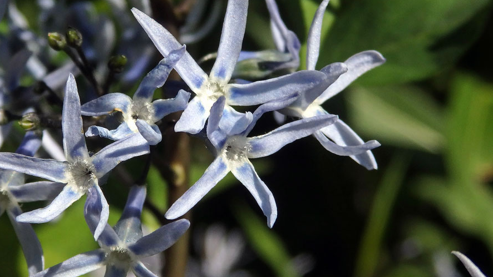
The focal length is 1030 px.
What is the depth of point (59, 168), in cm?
9.8
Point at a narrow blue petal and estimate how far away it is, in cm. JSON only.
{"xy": [232, 31], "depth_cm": 9.9}
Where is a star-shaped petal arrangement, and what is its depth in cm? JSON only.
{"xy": [118, 266], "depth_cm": 10.1}
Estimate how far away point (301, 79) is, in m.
0.096
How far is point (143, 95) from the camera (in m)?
0.097
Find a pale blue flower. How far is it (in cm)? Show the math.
Position in the image: (223, 67)
Endpoints: (132, 10), (301, 91)
Span in pixels = √((301 − 132)² + (91 − 10)²) = 187 px
Real span ≈ 1.8 cm
Depth = focal length × real span / span in pixels = 1030 × 1.8 / 187 = 9.9 cm
